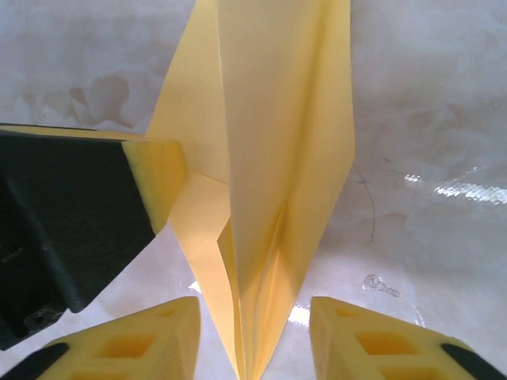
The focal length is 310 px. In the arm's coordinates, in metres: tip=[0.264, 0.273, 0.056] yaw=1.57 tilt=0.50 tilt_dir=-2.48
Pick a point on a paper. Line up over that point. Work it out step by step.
Paper: at (273, 110)
Going straight down, the gripper lands at: (288, 266)
Error right in the picture ≈ -0.005 m
Error up in the picture ≈ 0.068 m
Picture right, in the arm's axes = (cos(yaw), sin(yaw)) = (cos(1.57), sin(1.57)) = (0.001, 1.000)
Picture up, in the arm's axes = (-sin(yaw), cos(yaw)) = (-1.000, 0.001)
Move = error right × picture right + error up × picture up = -0.005 × (0.001, 1.000) + 0.068 × (-1.000, 0.001) = (-0.068, -0.005) m
Target = tip + move = (0.264, 0.273) + (-0.068, -0.005) = (0.196, 0.268) m
Length of the move = √((-0.068)² + (-0.005)²) = 0.068 m
Lined up to begin with (within 0.02 m)? 0.068 ≥ 0.02, so no
